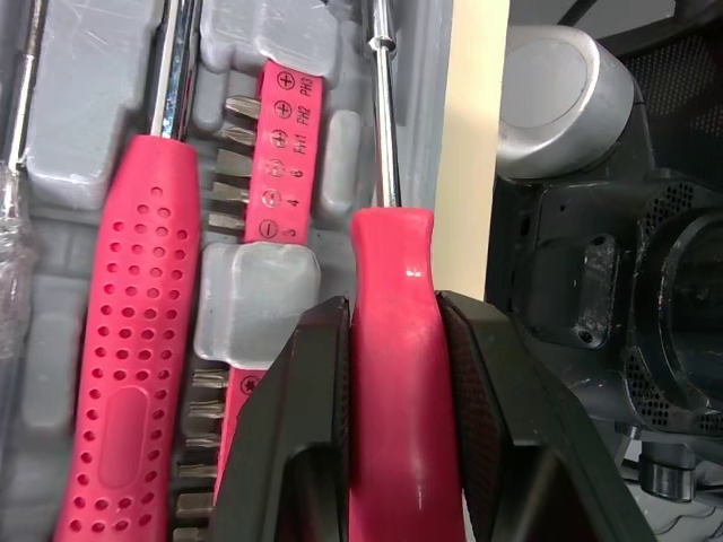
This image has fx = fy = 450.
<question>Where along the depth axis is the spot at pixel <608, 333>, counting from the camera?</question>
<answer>The spot at pixel <608, 333> lies at roughly 8.5 in from the camera.</answer>
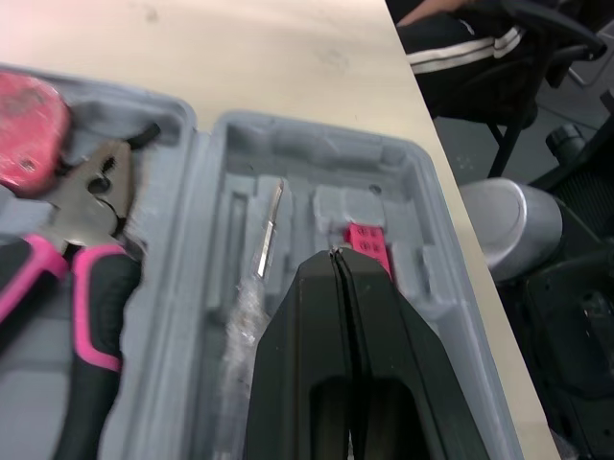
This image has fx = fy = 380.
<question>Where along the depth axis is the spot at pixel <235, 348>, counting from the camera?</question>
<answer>The spot at pixel <235, 348> lies at roughly 4.7 in from the camera.</answer>
